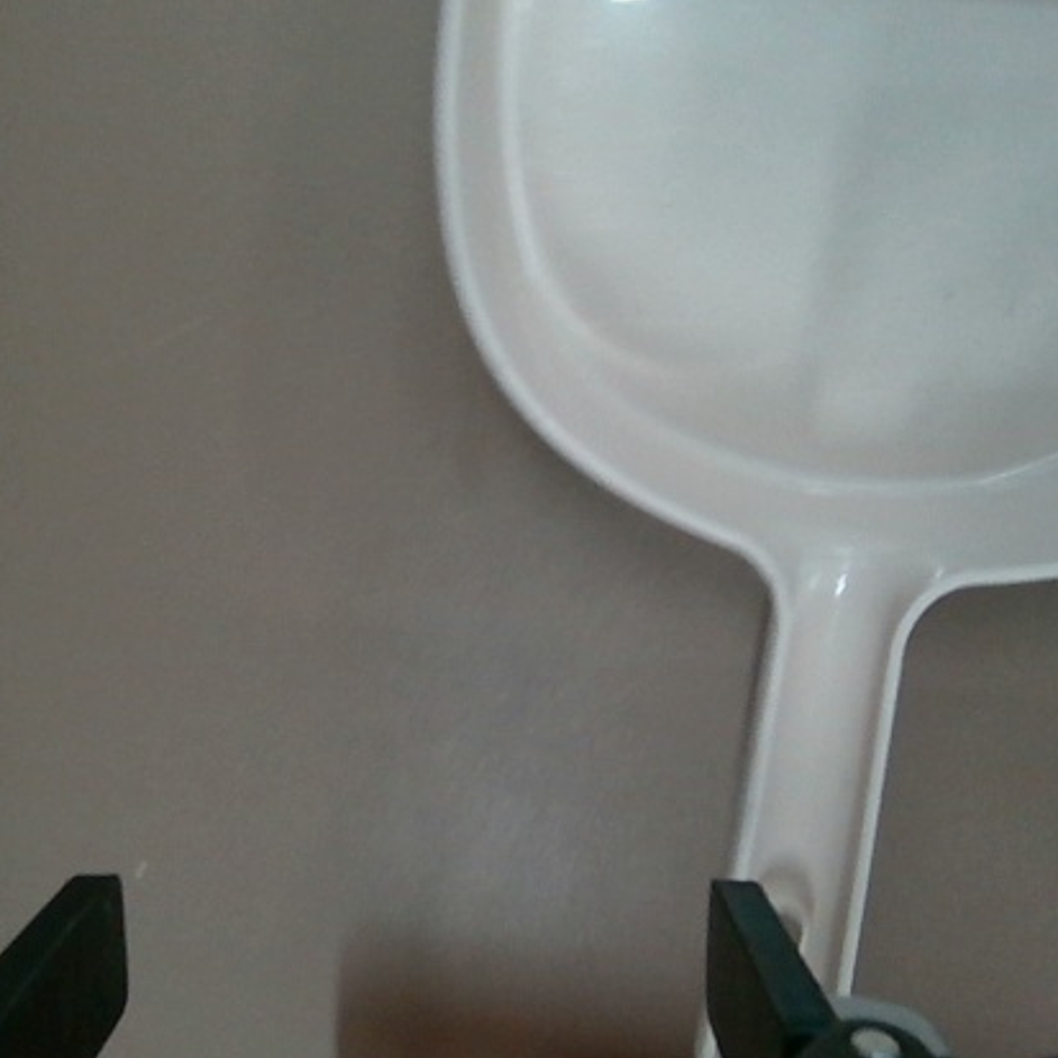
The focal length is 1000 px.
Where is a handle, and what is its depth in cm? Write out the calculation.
Position in the image: (844, 610)
Edge pixels: (751, 752), (881, 780)
Apparent size = √((881 − 751)² + (780 − 752)²) = 133 px
Real size ≈ 3.1 cm
Depth = focal length × real size / apparent size = 1000 × 3.1 / 133 = 23.3 cm
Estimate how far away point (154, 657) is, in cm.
33.0
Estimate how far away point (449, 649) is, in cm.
31.0
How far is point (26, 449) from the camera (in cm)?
32.2
